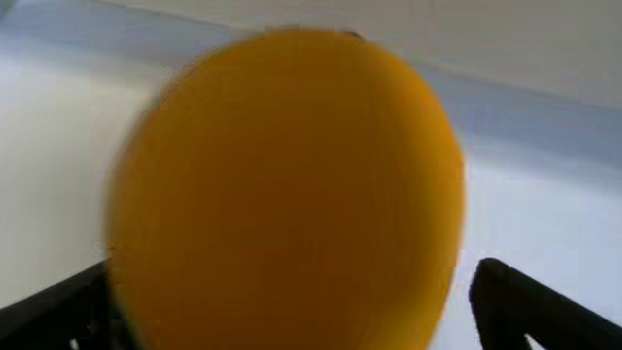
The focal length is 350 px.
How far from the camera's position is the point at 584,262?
0.595 ft

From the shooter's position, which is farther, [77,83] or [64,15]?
[64,15]

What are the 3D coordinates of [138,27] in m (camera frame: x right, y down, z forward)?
(-0.117, -0.100, 0.230)

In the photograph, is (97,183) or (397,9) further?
(397,9)

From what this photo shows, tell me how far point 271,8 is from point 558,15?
0.156m

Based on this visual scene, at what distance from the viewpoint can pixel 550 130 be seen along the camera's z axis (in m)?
0.219

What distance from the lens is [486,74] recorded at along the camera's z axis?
0.226 metres

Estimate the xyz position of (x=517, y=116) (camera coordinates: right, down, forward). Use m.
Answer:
(0.127, -0.036, 0.222)

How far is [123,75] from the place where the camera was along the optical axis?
0.692ft

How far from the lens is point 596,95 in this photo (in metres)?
0.224

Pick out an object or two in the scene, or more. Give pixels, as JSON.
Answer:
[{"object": "orange toy", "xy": [290, 189]}]

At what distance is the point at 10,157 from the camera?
179 millimetres

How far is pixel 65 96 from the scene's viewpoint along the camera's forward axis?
0.200 metres

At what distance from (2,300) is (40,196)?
50 mm

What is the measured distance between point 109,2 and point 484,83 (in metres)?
0.263

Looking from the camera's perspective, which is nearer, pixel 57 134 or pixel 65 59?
pixel 57 134

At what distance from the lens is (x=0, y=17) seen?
0.735 ft

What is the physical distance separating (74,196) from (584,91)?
29.8cm
